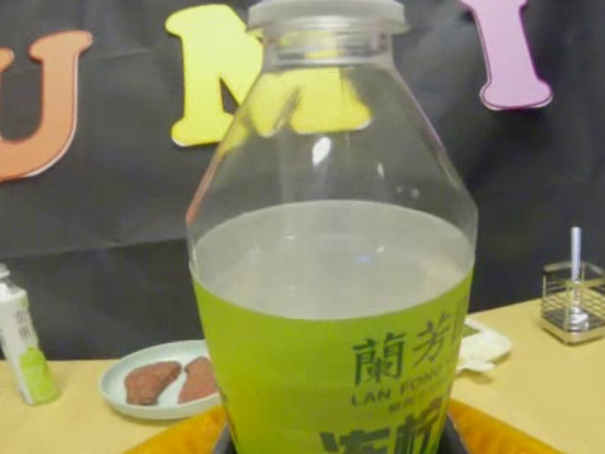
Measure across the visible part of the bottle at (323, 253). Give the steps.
True size: about 5.6 cm
Edges: (187, 235), (470, 274)
Apparent size = sqrt((470 - 187)^2 + (274 - 235)^2) = 286 px
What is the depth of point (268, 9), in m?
0.080
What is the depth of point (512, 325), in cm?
63.1
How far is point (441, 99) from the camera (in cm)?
74.5
